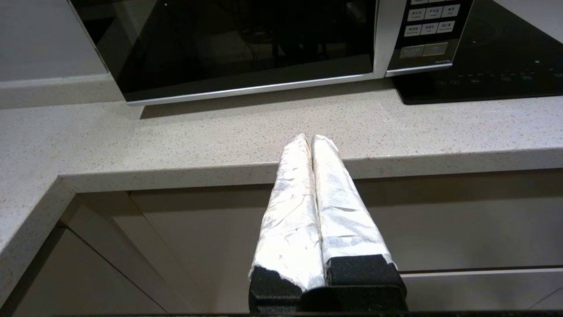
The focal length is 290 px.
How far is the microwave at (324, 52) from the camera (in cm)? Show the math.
Real span: about 49.1 cm
Edge pixels: (99, 52), (455, 52)
Apparent span = 455 - 99 = 356 px
Distance from the camera = focal length * real span / apparent span = 290 * 49.1 / 356 = 40.0 cm
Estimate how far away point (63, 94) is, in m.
0.503
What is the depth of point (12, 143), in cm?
44.8
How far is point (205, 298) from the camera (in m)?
0.741
